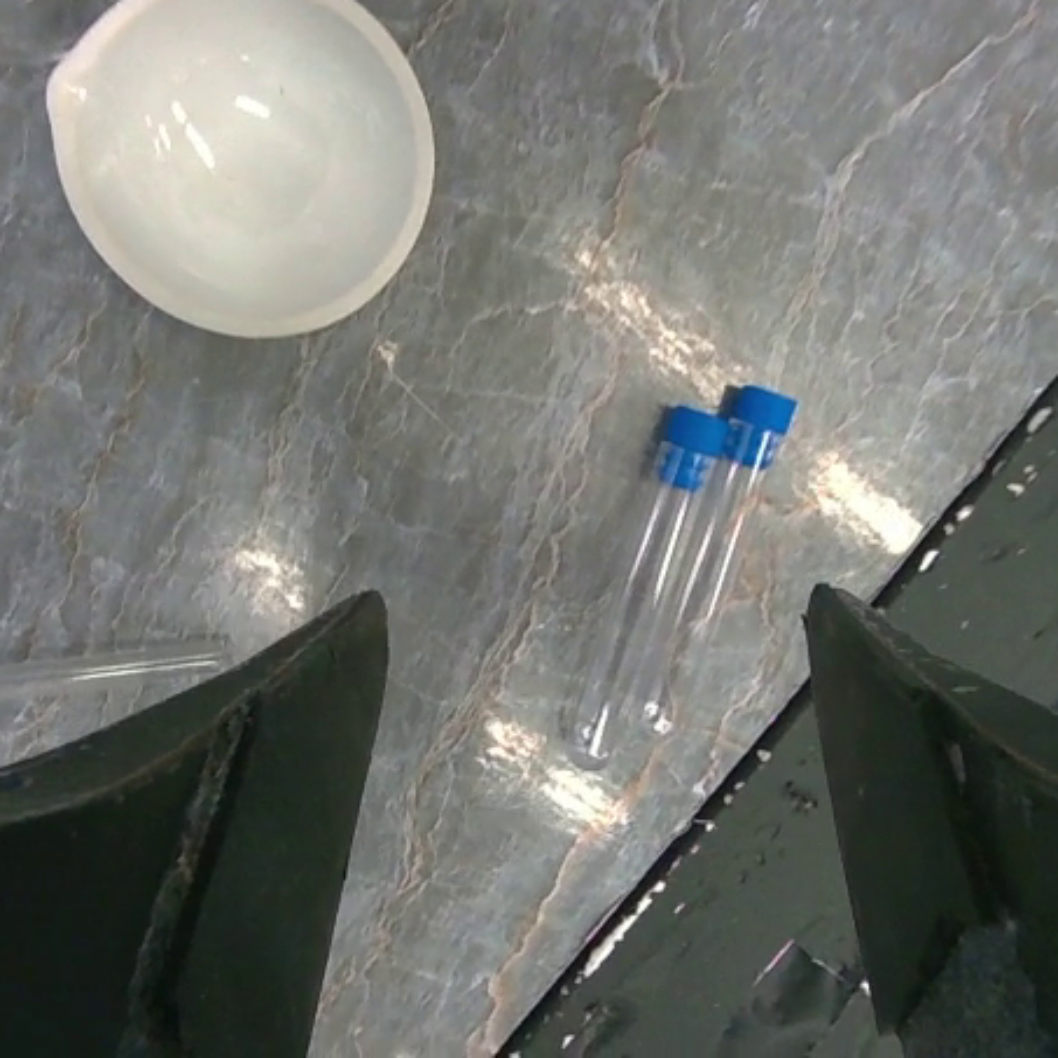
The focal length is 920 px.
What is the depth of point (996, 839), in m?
0.079
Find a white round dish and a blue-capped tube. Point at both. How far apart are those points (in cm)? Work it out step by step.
White round dish: at (237, 113), depth ≈ 16.9 cm
Blue-capped tube: at (636, 631), depth ≈ 21.2 cm
Offset across the image ≈ 12.7 cm
Depth offset = 21.2 - 16.9 = 4.3 cm
Distance = √(offset across the image² + depth offset²) = √(12.7² + 4.3²) = 13.4 cm
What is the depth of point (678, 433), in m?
0.201
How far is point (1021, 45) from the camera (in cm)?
21.1
